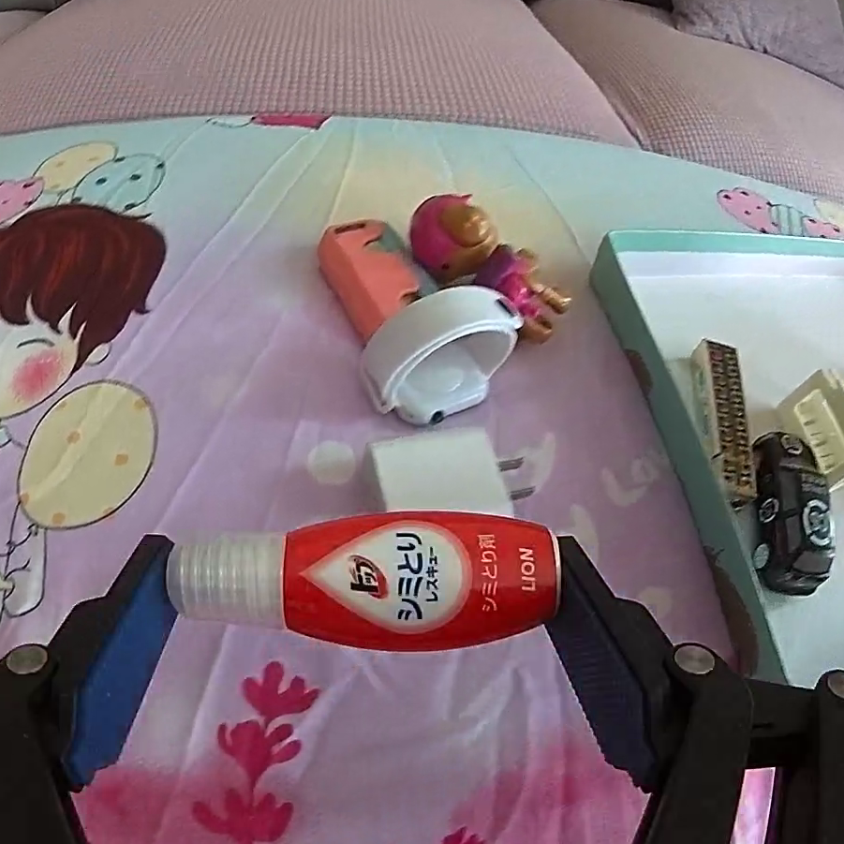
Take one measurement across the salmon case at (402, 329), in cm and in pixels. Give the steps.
Physical span ≈ 8.2 cm
Edges: (330, 285), (489, 383)
Apparent span = sqrt((489 - 330)^2 + (383 - 285)^2) = 187 px
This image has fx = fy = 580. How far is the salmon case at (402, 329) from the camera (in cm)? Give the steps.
Distance = focal length * physical span / apparent span = 580 * 8.2 / 187 = 25.4 cm
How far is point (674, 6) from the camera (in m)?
0.592
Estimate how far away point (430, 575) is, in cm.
9.8
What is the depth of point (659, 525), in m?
0.199
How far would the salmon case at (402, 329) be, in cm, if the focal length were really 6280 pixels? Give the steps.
Distance = focal length * physical span / apparent span = 6280 * 8.2 / 187 = 275.4 cm
